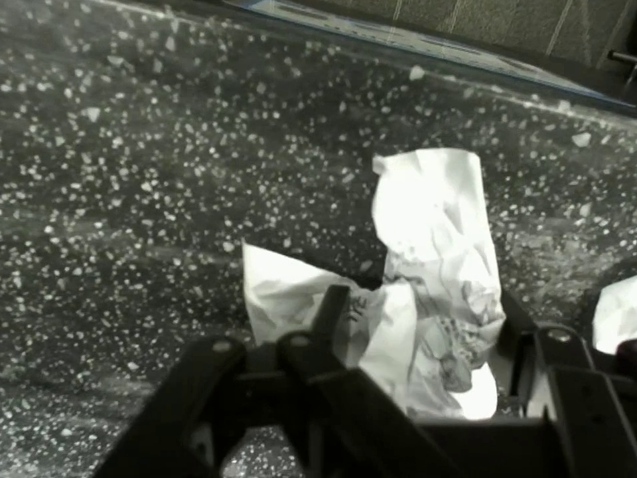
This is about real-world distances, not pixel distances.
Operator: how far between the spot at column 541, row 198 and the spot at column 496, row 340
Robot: 4.8 centimetres
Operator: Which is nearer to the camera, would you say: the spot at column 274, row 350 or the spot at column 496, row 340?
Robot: the spot at column 274, row 350
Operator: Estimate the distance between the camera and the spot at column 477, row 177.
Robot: 14.2 centimetres
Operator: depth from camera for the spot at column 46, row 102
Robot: 14.4 centimetres
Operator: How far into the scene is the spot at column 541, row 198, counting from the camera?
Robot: 15.7 centimetres
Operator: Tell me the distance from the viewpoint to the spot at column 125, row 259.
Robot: 16.9 centimetres
